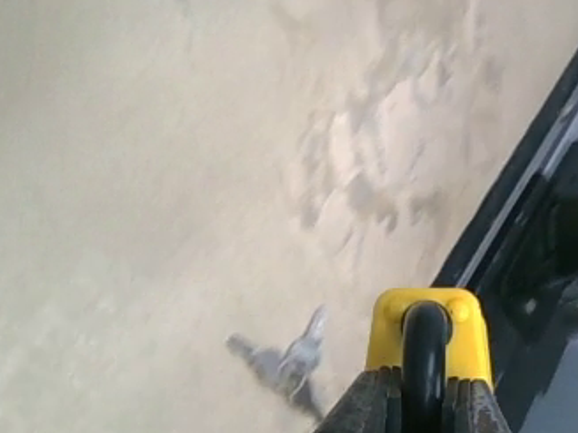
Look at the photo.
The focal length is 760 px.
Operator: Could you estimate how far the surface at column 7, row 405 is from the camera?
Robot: It's roughly 12.8 in from the lens.
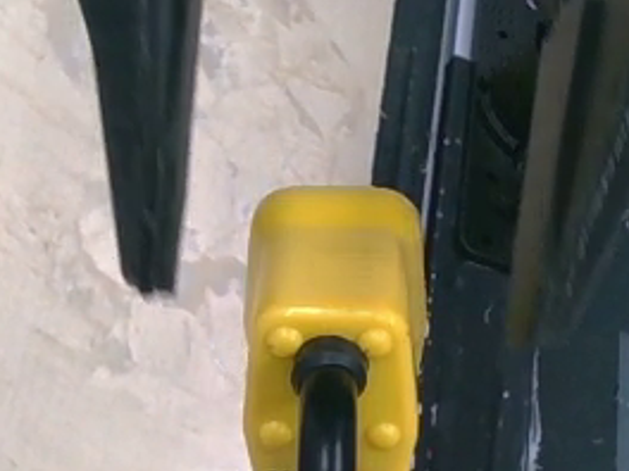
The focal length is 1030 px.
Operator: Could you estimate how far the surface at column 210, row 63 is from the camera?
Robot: It's roughly 21.1 in from the lens.
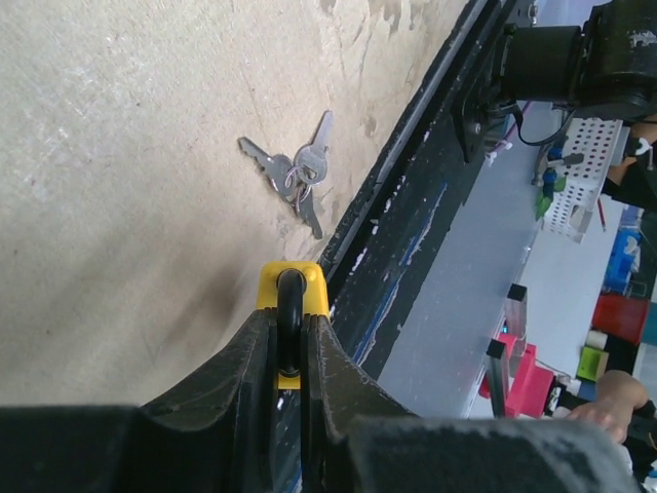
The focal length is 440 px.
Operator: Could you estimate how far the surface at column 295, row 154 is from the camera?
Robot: It's roughly 8.4 in from the lens.
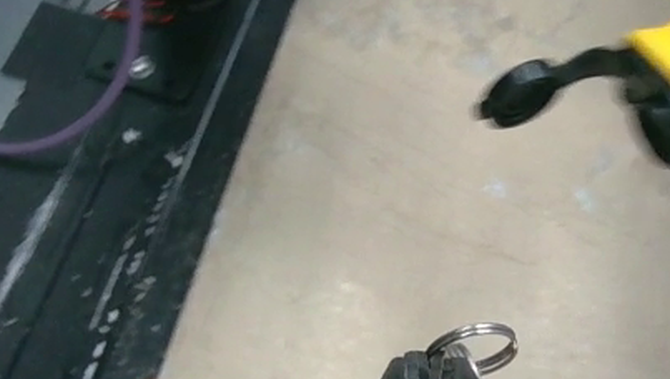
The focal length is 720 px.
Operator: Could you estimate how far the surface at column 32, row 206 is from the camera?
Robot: It's roughly 18.5 in from the lens.
